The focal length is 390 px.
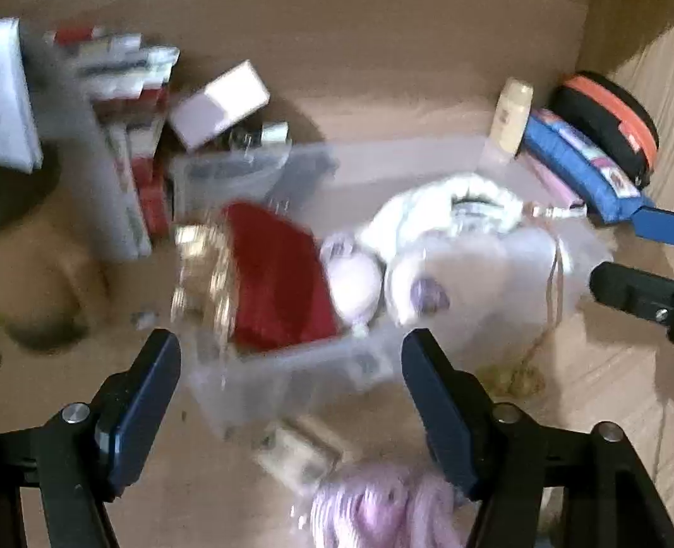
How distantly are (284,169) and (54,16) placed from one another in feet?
0.793

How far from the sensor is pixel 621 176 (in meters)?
0.331

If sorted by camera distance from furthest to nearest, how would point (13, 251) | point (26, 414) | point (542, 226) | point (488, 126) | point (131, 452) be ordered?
point (488, 126) > point (542, 226) > point (26, 414) > point (13, 251) > point (131, 452)

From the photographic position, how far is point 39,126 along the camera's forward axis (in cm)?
16.8

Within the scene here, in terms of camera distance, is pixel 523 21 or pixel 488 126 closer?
pixel 523 21

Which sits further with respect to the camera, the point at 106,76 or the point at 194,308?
the point at 106,76

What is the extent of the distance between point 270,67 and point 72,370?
0.975 ft

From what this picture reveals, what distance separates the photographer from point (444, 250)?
0.676 feet

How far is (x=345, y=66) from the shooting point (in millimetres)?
334

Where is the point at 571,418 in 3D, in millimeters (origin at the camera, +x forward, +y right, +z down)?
(214, 160, 100)

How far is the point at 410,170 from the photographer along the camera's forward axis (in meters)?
0.306

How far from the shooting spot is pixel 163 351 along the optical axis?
0.317 ft

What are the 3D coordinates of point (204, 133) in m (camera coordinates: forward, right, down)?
(0.259, -0.097, -0.103)

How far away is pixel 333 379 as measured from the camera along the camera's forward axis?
0.177 metres

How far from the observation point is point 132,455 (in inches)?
2.72

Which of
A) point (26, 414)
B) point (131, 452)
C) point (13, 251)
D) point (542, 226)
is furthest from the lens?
point (542, 226)

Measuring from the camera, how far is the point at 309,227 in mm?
318

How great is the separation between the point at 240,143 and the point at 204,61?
0.093 metres

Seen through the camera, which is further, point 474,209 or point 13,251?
point 474,209

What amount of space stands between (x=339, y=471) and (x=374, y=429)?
0.032 meters

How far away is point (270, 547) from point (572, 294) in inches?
9.13

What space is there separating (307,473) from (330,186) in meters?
0.204

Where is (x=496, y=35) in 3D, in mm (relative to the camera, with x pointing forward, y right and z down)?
(352, 190, -261)
